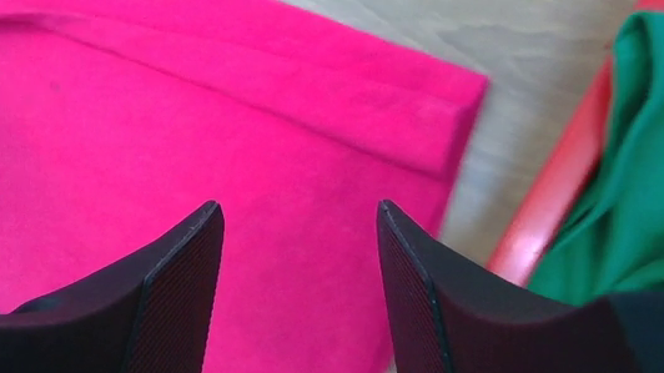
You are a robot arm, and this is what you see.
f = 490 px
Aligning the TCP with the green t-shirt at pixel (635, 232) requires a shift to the right.
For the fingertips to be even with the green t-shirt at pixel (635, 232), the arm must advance 0.008 meters.
